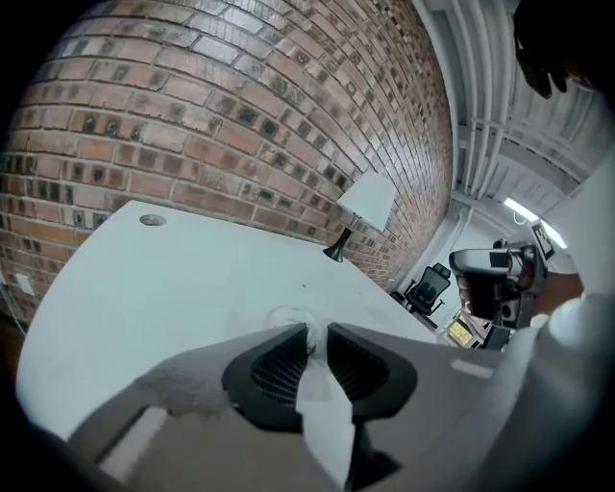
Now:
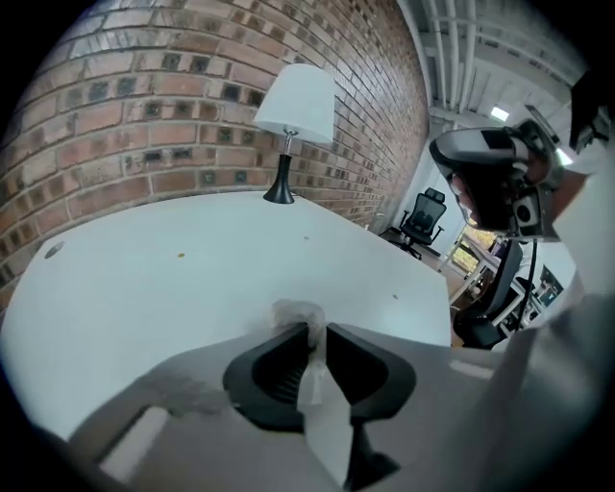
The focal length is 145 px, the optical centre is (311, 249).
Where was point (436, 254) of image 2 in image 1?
[434, 325]
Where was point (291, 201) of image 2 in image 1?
[341, 260]
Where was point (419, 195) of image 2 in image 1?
[427, 268]
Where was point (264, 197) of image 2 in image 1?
[324, 251]
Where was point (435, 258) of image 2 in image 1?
[432, 329]
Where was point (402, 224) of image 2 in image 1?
[407, 291]
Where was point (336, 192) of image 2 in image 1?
[363, 256]
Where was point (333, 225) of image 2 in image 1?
[370, 287]
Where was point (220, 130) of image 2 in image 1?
[314, 196]
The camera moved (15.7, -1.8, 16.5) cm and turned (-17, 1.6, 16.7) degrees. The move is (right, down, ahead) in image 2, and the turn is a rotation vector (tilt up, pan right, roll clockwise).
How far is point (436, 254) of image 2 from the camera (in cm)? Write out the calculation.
Same point in image 1: (434, 325)
Lens distortion: too large to triangulate
Depth by eye: about 250.0 cm
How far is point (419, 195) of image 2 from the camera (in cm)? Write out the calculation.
Same point in image 1: (427, 268)
Lens distortion: too large to triangulate
Depth by eye: about 195.7 cm
